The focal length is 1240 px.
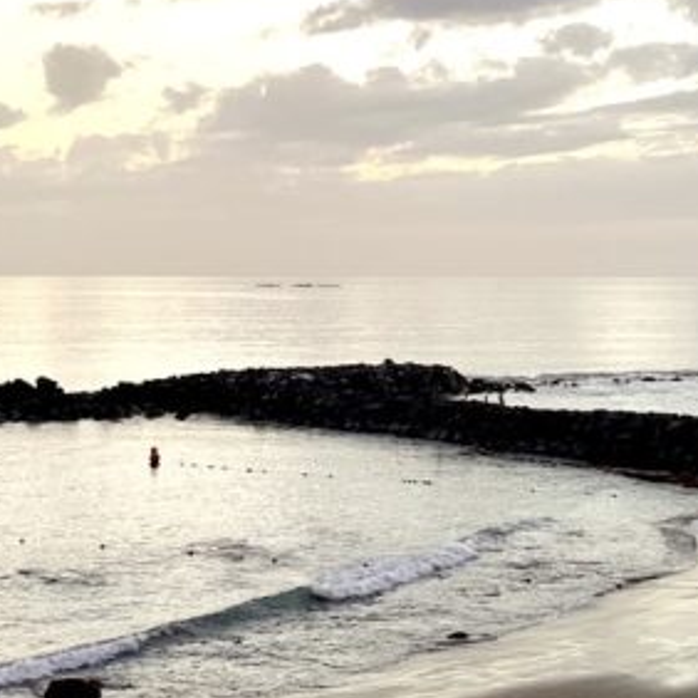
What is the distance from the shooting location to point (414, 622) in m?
28.7

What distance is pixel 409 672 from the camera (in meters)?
24.3

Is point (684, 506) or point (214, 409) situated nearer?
point (684, 506)

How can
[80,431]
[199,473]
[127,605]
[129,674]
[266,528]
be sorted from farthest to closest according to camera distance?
[80,431], [199,473], [266,528], [127,605], [129,674]

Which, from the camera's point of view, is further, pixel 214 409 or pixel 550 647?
pixel 214 409

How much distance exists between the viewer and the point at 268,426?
70614 mm

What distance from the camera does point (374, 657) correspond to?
2559 cm

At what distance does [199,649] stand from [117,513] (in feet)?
58.3

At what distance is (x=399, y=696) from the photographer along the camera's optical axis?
884 inches

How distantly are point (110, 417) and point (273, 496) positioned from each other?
2883 cm

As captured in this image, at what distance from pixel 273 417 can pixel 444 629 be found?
149 ft

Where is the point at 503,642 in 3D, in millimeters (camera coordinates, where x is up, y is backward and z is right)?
(-6052, -26506, 3202)

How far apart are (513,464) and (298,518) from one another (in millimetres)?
17334

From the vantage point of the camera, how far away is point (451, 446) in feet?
205

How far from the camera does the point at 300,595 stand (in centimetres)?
3095

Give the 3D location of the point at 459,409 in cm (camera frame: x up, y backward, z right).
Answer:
(-327, -6842, 600)

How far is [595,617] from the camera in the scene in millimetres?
28416

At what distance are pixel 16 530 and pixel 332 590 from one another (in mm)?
13443

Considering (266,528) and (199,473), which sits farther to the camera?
(199,473)

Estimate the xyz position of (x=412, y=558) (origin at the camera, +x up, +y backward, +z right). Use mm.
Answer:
(-5732, -34960, 1730)

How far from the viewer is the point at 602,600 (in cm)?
3031

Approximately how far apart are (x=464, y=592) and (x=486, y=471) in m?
23.1

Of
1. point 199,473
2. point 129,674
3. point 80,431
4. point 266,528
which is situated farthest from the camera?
point 80,431
